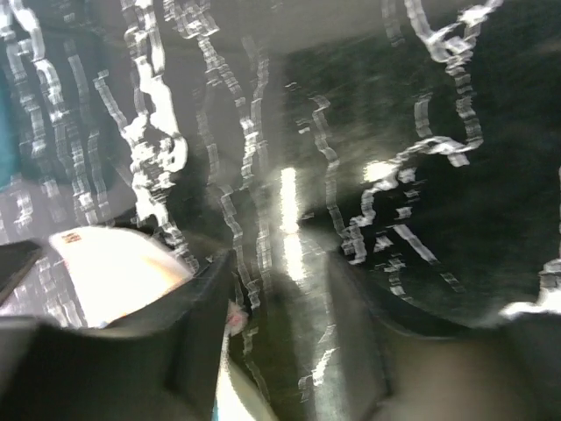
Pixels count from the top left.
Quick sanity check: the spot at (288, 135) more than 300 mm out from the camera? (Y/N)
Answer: N
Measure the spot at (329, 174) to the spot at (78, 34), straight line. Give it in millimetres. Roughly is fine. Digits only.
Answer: 196
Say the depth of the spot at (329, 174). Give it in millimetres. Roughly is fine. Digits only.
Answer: 141
